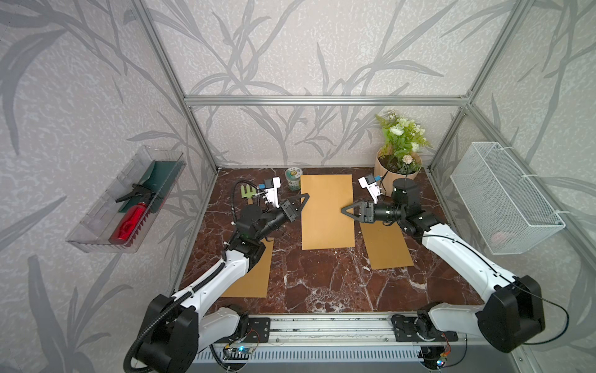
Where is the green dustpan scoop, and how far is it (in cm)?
(159, 176), 76.7 cm
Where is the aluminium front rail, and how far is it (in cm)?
(366, 329), 76.4 cm
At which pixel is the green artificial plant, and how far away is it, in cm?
(403, 140), 92.6 cm
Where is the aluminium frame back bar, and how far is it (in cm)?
(330, 99), 97.0 cm
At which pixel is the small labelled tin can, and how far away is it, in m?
(293, 174), 1.086 m
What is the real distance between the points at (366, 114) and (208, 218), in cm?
85.6
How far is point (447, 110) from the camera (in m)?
1.022
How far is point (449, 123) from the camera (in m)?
1.070
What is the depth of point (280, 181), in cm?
68.1
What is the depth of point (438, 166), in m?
1.228
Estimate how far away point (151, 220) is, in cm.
64.2
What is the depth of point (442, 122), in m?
1.066
